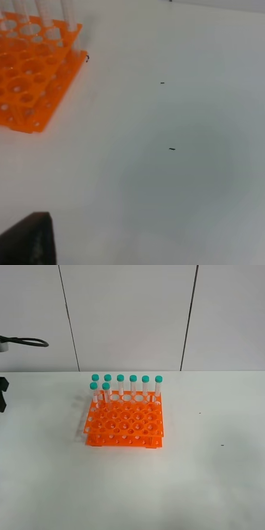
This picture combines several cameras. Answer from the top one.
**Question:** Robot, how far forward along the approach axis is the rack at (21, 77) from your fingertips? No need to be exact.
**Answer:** I'd say 27 centimetres.

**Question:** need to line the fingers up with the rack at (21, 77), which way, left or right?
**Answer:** Left.

